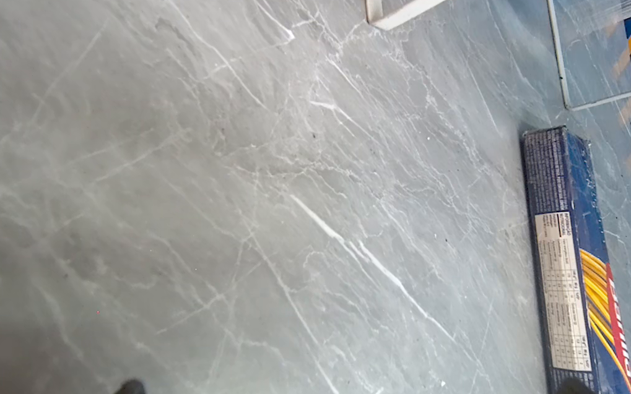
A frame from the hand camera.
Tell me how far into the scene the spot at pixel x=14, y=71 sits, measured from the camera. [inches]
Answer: 4.6 inches, roughly.
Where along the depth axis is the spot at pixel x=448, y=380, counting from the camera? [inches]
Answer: 8.5 inches from the camera.
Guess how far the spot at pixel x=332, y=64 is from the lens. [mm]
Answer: Maybe 193 millimetres.
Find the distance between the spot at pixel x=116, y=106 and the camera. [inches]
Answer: Close to 5.2 inches.
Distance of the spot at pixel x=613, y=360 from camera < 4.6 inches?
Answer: No.
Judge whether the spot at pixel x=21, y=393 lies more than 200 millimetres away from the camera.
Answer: No.
